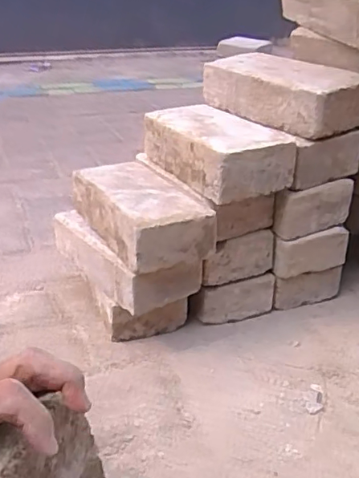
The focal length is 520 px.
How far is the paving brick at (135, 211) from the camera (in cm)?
66.3
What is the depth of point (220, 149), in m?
0.65
